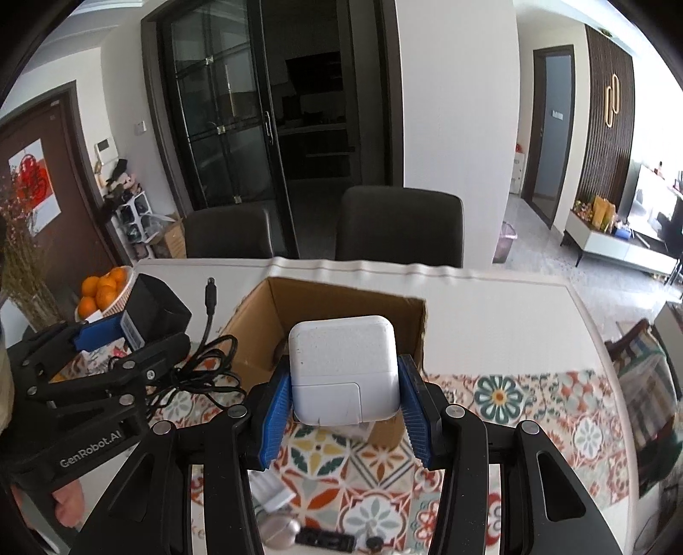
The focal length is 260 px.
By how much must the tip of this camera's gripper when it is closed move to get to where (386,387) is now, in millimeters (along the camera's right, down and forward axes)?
(15, 0, -31)

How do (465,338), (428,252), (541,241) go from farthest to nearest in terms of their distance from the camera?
1. (541,241)
2. (428,252)
3. (465,338)

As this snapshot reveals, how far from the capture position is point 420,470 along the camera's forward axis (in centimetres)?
29.2

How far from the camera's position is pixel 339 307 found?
37.2cm

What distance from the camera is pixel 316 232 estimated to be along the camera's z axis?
7.454 ft

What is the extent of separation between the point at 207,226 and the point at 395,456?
2.703 feet

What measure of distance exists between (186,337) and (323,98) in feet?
11.679

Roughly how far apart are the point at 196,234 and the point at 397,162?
1.007 m

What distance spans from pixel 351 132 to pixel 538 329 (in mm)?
1452

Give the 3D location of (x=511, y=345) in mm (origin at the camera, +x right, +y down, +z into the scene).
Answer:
(319, 98, 426)

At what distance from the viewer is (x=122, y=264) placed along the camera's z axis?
5.507 ft

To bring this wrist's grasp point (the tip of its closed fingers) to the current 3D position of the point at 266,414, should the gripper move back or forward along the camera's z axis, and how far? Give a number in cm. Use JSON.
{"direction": "back", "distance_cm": 5.5}

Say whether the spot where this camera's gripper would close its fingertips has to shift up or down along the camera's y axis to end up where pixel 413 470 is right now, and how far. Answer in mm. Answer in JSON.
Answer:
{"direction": "down", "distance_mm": 206}

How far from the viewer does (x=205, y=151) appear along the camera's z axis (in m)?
1.416

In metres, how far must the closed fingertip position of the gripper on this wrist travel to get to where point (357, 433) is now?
0.222

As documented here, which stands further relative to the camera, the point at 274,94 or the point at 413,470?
the point at 274,94

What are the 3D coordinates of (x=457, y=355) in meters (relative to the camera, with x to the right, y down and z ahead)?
(0.199, 0.109, 0.428)

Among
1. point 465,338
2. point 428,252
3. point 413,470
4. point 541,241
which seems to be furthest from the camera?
point 541,241

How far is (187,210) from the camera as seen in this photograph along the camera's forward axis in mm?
1664

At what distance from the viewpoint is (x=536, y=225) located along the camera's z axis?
2286 millimetres

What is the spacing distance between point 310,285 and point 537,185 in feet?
12.444

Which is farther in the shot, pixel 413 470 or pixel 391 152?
pixel 391 152

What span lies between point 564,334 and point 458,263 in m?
0.388

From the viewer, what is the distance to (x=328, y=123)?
109.93 inches

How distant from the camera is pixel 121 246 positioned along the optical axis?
161.0 centimetres

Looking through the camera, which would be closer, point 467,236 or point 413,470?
point 413,470

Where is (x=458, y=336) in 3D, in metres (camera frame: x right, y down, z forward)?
(0.213, 0.080, 0.459)
